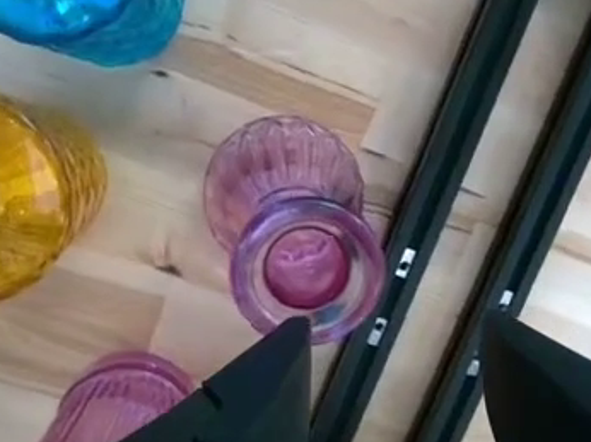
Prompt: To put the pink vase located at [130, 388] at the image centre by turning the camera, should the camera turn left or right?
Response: left

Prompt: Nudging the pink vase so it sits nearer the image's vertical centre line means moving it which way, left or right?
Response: right

